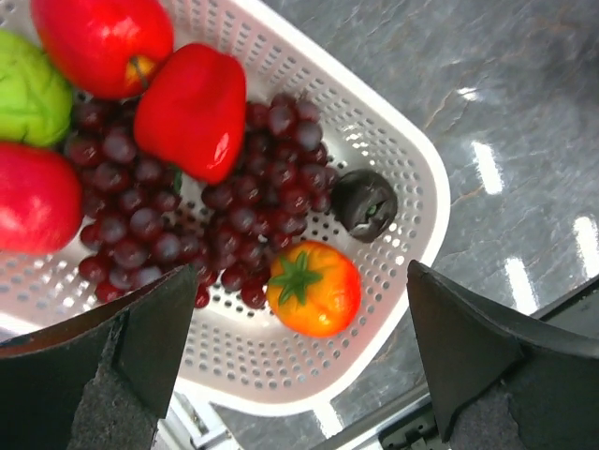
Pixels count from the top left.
Align with the red apple near <103, 37>: left or right? left
Give me the fingertip distance to the white basket near <421, 179>. approx. 0.166 m
Moving forward 0.06 m along where it's aimed, does the hand stay short of the red apple near <103, 37>? yes
